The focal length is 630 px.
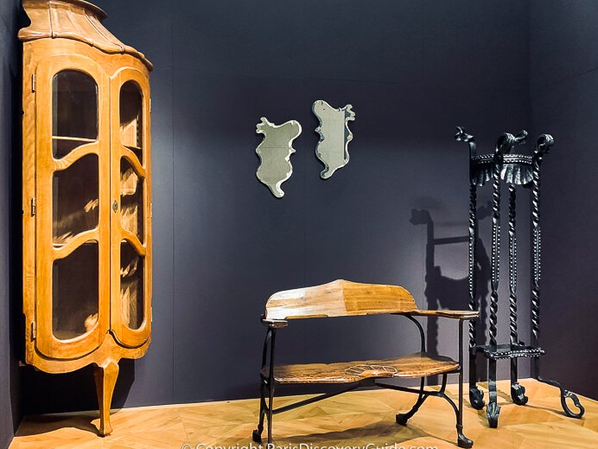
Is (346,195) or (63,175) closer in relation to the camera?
(63,175)

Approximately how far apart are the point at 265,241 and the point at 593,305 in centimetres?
226

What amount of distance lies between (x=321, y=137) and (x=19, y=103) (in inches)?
75.4

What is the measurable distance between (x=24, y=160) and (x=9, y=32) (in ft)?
2.26

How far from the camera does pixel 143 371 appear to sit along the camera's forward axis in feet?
13.4

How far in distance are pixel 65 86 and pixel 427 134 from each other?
8.30ft

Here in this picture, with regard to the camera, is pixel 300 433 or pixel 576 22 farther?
pixel 576 22

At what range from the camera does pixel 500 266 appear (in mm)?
4771

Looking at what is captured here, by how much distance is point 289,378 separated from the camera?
3090 millimetres

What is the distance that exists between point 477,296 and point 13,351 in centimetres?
315

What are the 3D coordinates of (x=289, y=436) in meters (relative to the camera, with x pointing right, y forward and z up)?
(-0.05, 3.48, -1.17)

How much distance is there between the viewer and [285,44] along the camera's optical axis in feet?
14.4

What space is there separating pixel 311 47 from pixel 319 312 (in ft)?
6.55

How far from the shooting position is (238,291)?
4260 mm

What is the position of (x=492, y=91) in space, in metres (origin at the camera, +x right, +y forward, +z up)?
(1.48, 4.77, 1.02)

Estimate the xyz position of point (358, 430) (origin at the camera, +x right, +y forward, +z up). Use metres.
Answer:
(0.34, 3.59, -1.18)

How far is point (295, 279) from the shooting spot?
4.35 meters

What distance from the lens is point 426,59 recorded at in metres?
4.65

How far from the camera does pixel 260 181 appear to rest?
4301 mm

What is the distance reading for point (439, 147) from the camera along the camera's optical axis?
183 inches
